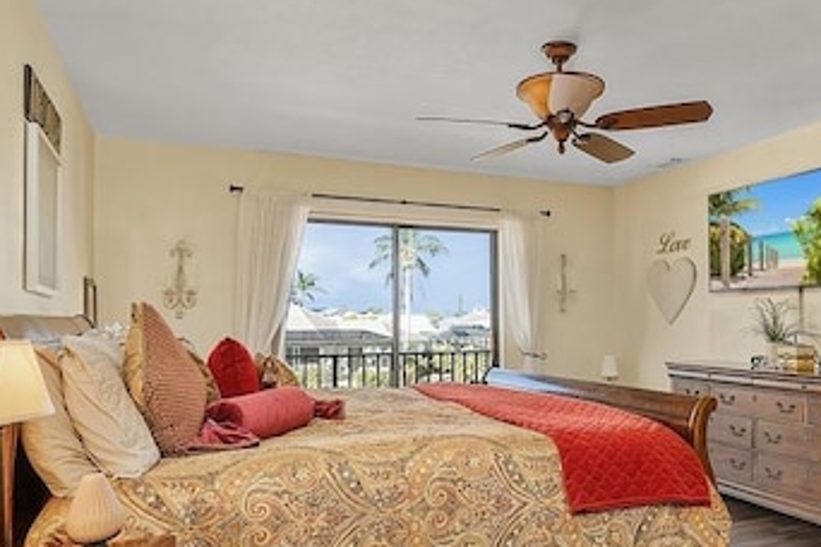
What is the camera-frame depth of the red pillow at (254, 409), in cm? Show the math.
Edges: (212, 420), (313, 398)
True span parallel to the image plane ≈ 36.7 cm
Apparent span = √((313 − 212)² + (420 − 398)²) = 103 px
Focal length ≈ 680 px
Depth = focal length × true span / apparent span = 680 × 36.7 / 103 = 242.3 cm
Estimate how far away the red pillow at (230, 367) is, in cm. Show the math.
Edges: (223, 337), (247, 394)
True span parallel to the image plane ≈ 25.9 cm
Apparent span = √((247 − 223)² + (394 − 337)²) = 62 px
Depth = focal length × true span / apparent span = 680 × 25.9 / 62 = 284.1 cm
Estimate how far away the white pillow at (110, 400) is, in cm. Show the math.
Edges: (79, 336), (130, 479)
True span parallel to the image plane ≈ 40.3 cm
Apparent span = √((130 − 79)² + (479 − 336)²) = 152 px
Depth = focal length × true span / apparent span = 680 × 40.3 / 152 = 180.3 cm
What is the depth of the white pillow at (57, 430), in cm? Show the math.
Edges: (36, 347), (84, 476)
True span parallel to the image plane ≈ 35.4 cm
Apparent span = √((84 − 36)² + (476 − 347)²) = 138 px
Depth = focal length × true span / apparent span = 680 × 35.4 / 138 = 174.4 cm
